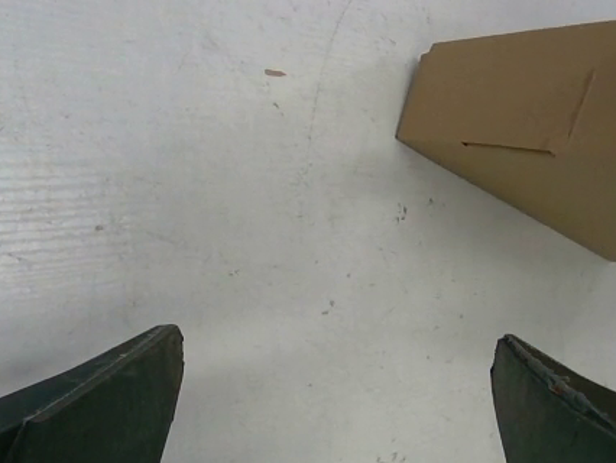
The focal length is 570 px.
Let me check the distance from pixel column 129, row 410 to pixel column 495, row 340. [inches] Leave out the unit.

12.6

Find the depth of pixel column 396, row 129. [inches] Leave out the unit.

14.0

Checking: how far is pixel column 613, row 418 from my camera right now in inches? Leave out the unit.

3.2

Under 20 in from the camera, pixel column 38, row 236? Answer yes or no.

Yes

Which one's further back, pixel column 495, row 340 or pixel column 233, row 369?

pixel column 495, row 340

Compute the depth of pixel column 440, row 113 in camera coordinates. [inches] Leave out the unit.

12.7

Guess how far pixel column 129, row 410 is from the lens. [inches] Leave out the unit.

4.6

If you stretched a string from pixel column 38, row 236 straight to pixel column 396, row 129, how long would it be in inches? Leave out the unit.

8.3

